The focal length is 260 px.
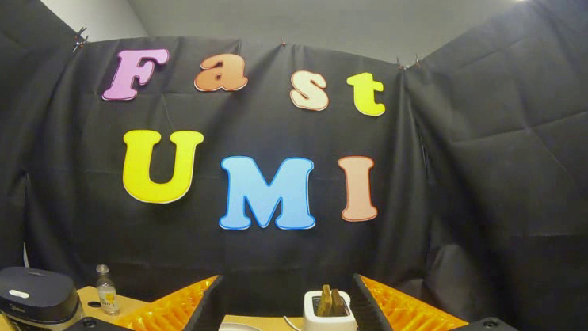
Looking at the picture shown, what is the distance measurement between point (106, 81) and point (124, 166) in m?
0.538

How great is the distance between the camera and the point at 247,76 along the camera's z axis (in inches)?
44.96

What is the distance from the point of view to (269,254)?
0.931 metres

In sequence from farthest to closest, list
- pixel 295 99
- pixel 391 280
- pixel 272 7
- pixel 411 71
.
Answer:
pixel 272 7 > pixel 411 71 > pixel 295 99 > pixel 391 280

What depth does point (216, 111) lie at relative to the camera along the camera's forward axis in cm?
104.5

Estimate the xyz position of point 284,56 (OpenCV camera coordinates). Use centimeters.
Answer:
(-5.0, -65.7, 124.1)

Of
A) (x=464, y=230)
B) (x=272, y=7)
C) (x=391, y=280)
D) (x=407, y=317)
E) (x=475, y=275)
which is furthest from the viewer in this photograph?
(x=272, y=7)

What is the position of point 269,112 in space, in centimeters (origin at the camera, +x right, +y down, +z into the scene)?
(-10.9, -26.4, 110.0)

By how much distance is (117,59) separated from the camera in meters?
0.976

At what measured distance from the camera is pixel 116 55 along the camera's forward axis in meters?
0.983

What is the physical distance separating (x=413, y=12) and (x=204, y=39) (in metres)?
2.209

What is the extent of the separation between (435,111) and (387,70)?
0.473 metres

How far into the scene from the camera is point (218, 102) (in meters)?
1.060

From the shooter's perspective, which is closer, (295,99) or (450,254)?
(450,254)

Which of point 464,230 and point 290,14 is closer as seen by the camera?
point 464,230

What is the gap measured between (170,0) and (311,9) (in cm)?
166.2

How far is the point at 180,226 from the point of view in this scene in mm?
871

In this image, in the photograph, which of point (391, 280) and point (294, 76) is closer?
point (391, 280)

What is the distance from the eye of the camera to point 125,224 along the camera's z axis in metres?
0.804

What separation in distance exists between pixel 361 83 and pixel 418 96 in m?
0.320

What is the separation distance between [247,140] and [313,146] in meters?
0.283

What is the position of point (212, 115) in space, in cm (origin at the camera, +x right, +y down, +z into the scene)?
(-34.7, -24.7, 103.7)

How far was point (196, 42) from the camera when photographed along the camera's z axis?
3.763ft
